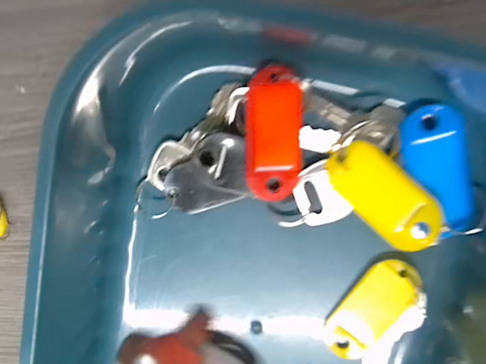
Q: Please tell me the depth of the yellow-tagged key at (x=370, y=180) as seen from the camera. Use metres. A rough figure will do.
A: 0.18 metres
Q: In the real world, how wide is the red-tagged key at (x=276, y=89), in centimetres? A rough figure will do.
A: 2 centimetres
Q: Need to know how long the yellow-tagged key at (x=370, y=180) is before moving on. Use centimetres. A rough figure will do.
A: 5 centimetres
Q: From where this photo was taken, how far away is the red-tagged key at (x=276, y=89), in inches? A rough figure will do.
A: 7 inches
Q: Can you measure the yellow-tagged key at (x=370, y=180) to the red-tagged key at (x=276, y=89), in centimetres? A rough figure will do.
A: 5 centimetres
